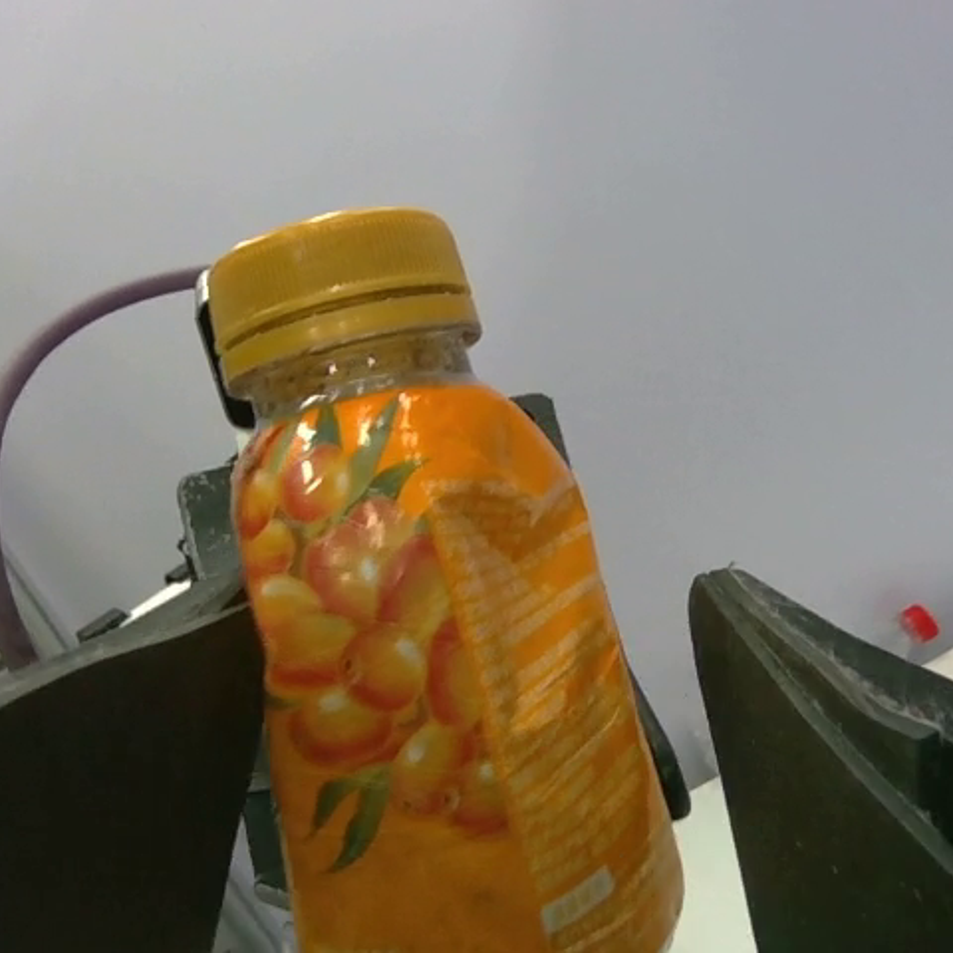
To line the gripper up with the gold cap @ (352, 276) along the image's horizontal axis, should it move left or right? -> left
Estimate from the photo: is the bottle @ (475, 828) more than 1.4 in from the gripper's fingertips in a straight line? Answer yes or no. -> yes
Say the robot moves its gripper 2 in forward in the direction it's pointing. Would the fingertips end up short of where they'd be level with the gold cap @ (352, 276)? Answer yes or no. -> no
